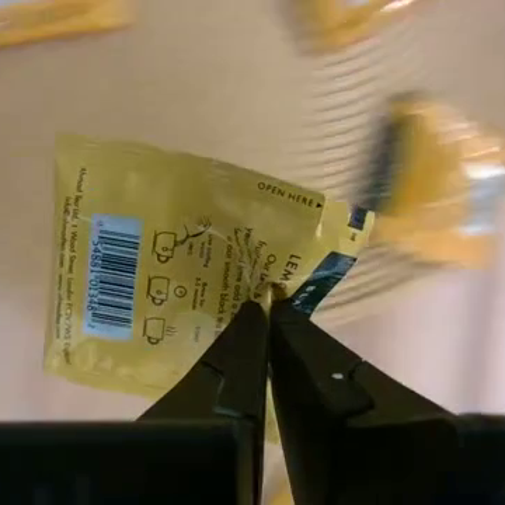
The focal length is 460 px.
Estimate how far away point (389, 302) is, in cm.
21.1
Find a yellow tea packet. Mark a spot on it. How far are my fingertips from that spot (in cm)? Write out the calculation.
Where the fingertips would meet: at (275, 327), depth ≈ 10.9 cm
Yellow tea packet: at (448, 166), depth ≈ 20.1 cm
Forward = object depth - fingertip depth = 20.1 - 10.9 = 9.2 cm
Right of the fingertips ≈ 8.6 cm
Down from the fingertips ≈ -5.6 cm
Distance = √(forward² + right² + down²) = √(9.2² + 8.6² + (-5.6)²) = 13.8 cm
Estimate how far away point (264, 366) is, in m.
0.074
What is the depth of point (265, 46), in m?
0.167
